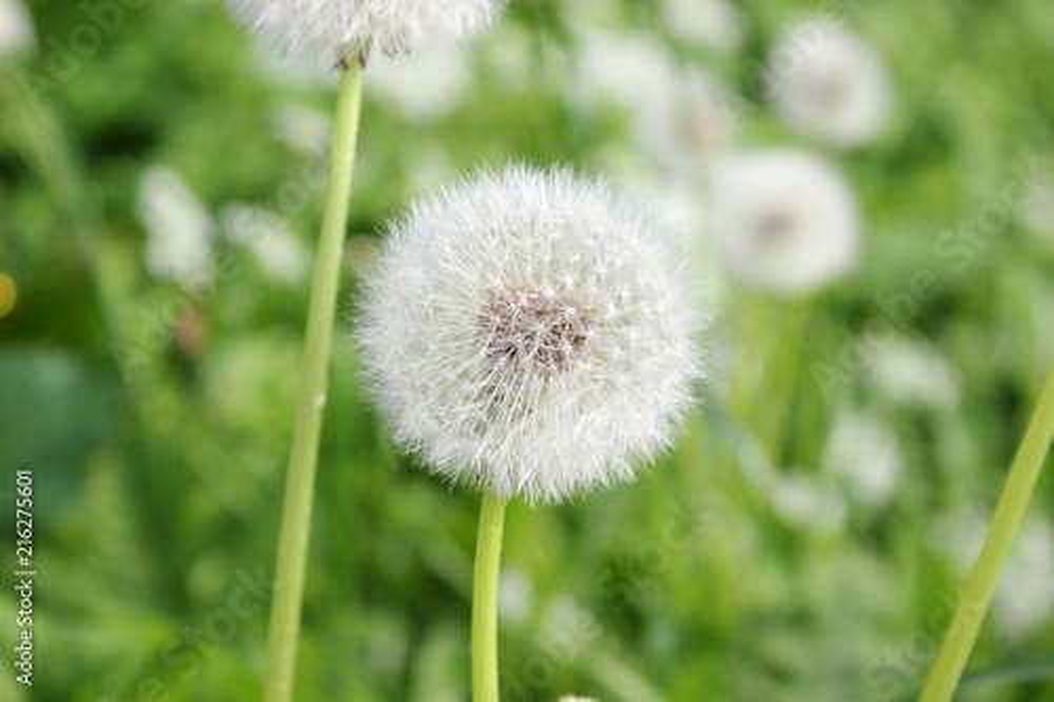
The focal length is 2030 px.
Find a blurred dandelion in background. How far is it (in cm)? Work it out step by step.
Position in the image: (783, 220)
Edges: (713, 176), (852, 266)
Apparent size = sqrt((852 - 713)**2 + (266 - 176)**2) = 166 px
Actual size ~ 4.5 cm
Depth = focal length * actual size / apparent size = 2030 * 4.5 / 166 = 55.0 cm
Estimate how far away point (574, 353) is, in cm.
25.5
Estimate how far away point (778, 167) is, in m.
0.569
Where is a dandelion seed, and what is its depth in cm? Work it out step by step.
Position in the image: (532, 336)
Edges: (380, 260), (684, 412)
Apparent size = sqrt((684 - 380)**2 + (412 - 260)**2) = 340 px
Actual size ~ 4.3 cm
Depth = focal length * actual size / apparent size = 2030 * 4.3 / 340 = 25.7 cm
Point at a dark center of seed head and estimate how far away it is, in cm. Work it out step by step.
Position in the image: (534, 329)
Edges: (479, 319), (587, 340)
Apparent size = sqrt((587 - 479)**2 + (340 - 319)**2) = 110 px
Actual size ~ 1.4 cm
Depth = focal length * actual size / apparent size = 2030 * 1.4 / 110 = 25.8 cm
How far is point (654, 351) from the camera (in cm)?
25.9
